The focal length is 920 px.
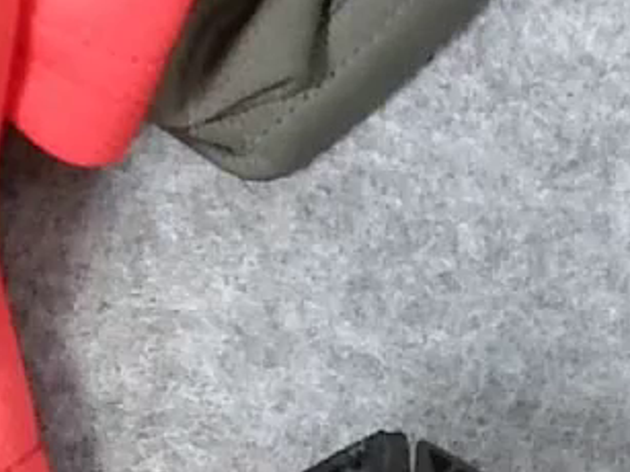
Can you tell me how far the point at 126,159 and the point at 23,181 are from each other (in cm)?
1.6

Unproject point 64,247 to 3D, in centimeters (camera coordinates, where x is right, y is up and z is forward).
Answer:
(-3.8, -0.2, 15.1)

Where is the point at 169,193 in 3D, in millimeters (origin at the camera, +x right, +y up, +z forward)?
(-22, 6, 150)

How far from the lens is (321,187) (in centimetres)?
14.6

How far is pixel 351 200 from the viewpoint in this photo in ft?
0.47

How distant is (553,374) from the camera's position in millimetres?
134

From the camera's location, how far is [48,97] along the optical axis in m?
0.12

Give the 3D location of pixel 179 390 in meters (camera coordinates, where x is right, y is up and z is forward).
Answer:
(-0.020, -0.023, 0.144)

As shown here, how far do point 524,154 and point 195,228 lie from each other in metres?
0.05

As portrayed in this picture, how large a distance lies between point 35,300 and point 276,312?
36mm

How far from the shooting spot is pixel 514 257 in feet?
0.46

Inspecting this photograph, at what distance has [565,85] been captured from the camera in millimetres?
142

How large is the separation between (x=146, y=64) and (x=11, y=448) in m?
0.06

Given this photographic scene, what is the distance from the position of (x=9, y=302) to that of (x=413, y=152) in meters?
0.07

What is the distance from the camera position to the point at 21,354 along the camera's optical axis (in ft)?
0.49

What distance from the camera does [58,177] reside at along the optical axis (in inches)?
6.02

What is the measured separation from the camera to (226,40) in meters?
0.13
